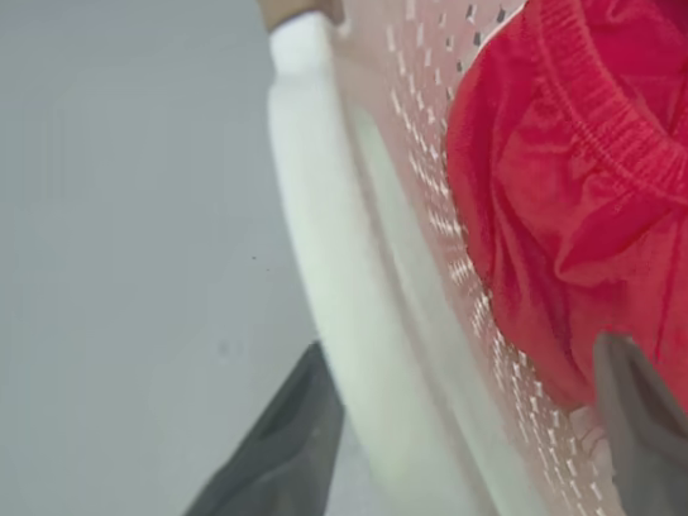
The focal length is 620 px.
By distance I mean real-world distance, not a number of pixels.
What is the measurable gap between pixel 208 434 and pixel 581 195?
181mm

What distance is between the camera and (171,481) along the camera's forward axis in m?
0.276

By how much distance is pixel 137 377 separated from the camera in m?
0.278

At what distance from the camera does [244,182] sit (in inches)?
10.40

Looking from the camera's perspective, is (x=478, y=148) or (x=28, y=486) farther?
(x=28, y=486)

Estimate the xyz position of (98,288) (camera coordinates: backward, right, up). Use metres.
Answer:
(-0.281, -0.098, -0.013)

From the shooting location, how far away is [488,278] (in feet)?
0.663

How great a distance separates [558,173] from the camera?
0.187 metres

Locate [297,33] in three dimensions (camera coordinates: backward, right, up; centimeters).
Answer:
(-9.3, -0.6, 3.1)

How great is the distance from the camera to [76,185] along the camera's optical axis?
0.281 meters

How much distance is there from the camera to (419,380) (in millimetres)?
74

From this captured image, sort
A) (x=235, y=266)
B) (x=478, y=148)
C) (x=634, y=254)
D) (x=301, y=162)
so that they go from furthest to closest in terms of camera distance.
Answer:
(x=235, y=266)
(x=478, y=148)
(x=634, y=254)
(x=301, y=162)

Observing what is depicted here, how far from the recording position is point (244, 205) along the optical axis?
0.264 metres

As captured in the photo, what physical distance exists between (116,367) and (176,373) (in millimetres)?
25

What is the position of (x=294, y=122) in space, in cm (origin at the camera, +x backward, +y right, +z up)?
(-8.7, -0.6, 1.8)

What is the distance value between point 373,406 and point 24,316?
0.830ft

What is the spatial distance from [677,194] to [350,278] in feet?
0.455

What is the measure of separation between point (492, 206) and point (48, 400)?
0.674ft

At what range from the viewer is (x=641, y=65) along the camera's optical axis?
20.4cm

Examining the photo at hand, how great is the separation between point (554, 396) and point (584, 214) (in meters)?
0.064

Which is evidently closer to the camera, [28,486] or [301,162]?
[301,162]

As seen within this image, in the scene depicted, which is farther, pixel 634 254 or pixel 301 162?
pixel 634 254

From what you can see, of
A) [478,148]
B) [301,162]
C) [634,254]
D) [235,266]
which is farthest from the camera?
[235,266]
